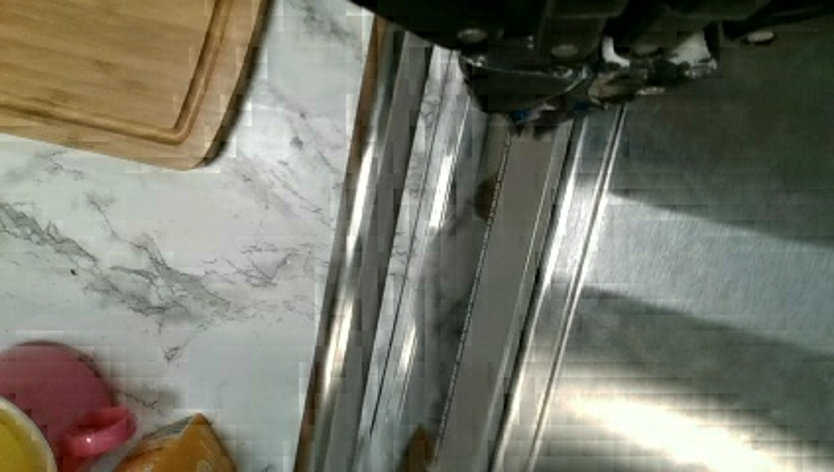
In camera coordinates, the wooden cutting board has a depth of 36.2 centimetres.
